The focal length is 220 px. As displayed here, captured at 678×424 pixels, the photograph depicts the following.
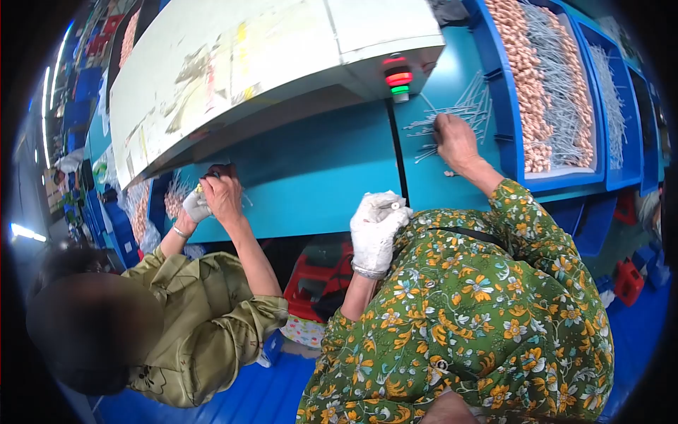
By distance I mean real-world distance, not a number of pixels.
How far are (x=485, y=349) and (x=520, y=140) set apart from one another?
1.080 feet

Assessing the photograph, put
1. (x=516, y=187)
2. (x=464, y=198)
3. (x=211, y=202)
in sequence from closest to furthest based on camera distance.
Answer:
(x=516, y=187) → (x=211, y=202) → (x=464, y=198)

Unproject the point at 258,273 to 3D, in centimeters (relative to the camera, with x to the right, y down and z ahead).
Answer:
(-19.3, 12.5, 43.4)

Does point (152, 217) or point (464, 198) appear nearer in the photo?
point (464, 198)

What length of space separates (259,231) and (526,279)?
0.597m

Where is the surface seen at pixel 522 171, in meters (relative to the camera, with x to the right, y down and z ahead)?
(0.305, -0.078, 0.284)

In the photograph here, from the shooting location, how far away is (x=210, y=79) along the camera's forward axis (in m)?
0.171

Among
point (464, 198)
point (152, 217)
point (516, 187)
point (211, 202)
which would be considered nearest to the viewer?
point (516, 187)

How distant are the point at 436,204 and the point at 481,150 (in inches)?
6.28

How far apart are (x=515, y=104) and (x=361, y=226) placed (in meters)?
0.334

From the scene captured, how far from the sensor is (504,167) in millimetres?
377

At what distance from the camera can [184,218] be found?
44.2cm

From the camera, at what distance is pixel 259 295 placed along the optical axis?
0.433 m

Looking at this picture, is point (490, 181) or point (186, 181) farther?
point (186, 181)

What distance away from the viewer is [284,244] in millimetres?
841

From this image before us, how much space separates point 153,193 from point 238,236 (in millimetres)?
451

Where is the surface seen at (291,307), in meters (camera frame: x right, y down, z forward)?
(-0.299, 0.492, 1.075)

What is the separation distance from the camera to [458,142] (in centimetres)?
31.9

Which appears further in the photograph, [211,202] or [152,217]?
[152,217]

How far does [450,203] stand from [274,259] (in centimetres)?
70.9

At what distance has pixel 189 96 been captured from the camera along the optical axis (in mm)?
183

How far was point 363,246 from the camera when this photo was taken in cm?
30.0

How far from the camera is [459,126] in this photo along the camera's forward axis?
319mm
